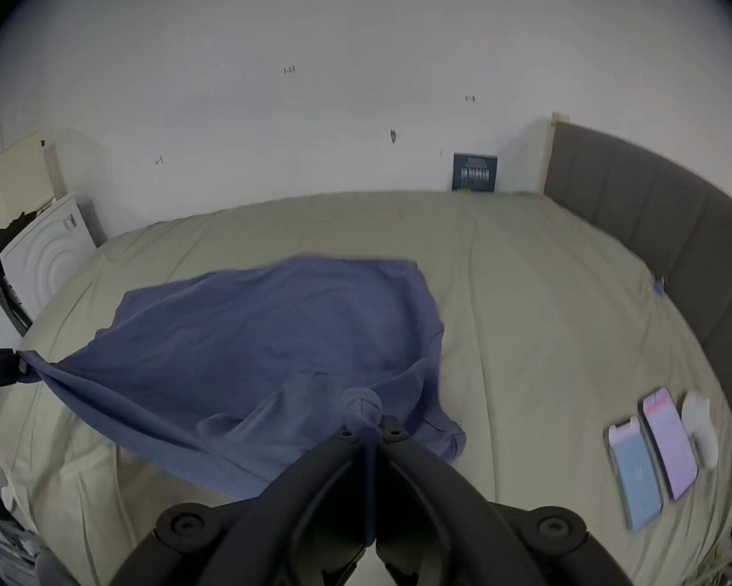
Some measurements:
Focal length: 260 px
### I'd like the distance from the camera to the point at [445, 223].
The depth is 599 mm.

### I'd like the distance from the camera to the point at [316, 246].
The depth is 548 mm.

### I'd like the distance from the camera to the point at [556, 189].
The depth is 710 mm.

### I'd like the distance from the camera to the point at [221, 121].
The depth is 761 mm.

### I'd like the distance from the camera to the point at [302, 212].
The depth is 716 mm.

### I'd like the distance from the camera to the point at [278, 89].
The depth is 710 mm.

